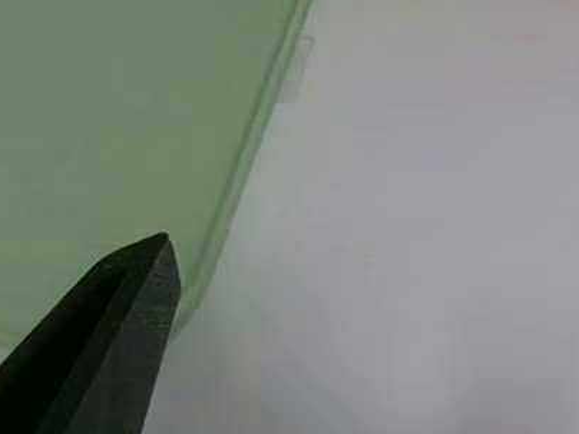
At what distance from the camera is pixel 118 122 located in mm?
328

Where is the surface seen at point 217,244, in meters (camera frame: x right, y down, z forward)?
(-0.021, 0.009, 0.301)

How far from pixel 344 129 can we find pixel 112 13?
9.5 cm

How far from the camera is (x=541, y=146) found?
0.314 metres

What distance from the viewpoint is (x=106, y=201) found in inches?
12.31

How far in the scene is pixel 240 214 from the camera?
30.9 centimetres

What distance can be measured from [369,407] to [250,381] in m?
0.036

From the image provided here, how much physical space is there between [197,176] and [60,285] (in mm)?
55

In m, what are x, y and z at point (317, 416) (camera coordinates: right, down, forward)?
(0.009, 0.059, 0.271)

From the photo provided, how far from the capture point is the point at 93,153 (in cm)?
32.2

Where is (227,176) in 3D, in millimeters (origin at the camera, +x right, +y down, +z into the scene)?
(-19, -12, 314)

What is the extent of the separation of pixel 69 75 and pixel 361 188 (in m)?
0.108

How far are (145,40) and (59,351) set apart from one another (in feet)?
0.847

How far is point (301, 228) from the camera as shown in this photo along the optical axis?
0.998 ft

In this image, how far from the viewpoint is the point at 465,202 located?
1.000 ft

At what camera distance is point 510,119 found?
1.053ft

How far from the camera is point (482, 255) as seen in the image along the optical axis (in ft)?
0.966

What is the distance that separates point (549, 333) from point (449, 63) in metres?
0.109
